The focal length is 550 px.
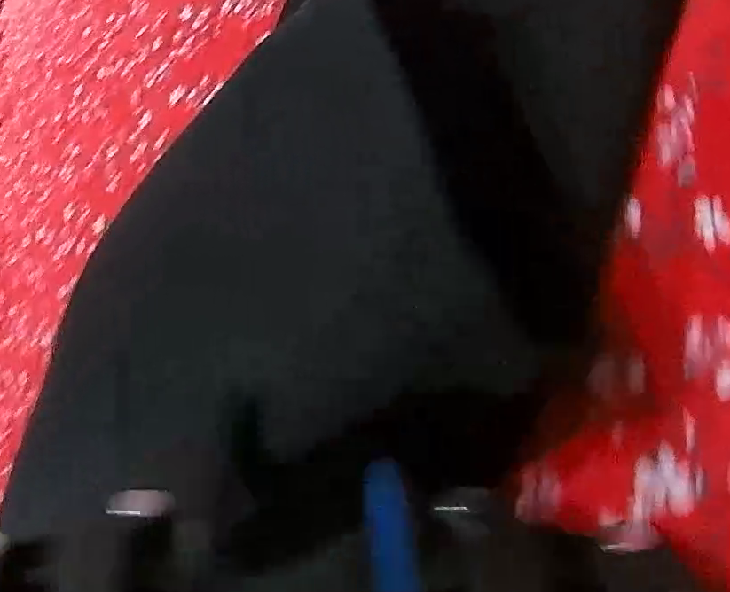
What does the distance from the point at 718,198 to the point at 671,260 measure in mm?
18

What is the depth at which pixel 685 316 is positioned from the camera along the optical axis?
10.3 cm

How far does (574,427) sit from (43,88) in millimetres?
593

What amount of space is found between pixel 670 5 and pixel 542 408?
4.09 inches

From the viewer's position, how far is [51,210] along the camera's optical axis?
0.378 m

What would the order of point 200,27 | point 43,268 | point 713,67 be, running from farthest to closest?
point 43,268 → point 200,27 → point 713,67

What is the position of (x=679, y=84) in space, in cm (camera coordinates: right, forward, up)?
(7.6, 10.7, 4.8)

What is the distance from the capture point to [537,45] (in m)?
0.128

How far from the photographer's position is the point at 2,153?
0.572m

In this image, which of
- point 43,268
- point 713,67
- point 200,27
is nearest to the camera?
point 713,67

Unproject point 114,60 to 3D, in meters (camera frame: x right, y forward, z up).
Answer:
(-0.178, 0.340, 0.170)

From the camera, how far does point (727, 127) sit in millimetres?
99

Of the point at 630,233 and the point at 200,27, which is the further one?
the point at 200,27

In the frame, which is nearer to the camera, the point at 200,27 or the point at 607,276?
the point at 607,276

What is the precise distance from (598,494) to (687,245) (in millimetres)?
57

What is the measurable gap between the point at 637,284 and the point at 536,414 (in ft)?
0.122

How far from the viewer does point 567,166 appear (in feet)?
0.402

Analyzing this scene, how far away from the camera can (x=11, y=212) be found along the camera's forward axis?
473 mm

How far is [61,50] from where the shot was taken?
462mm

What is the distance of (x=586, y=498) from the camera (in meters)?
0.110

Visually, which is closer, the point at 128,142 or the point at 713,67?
the point at 713,67

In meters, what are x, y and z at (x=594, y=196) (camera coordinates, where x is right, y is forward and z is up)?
(0.054, 0.119, 0.022)

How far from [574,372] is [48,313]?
14.01 inches
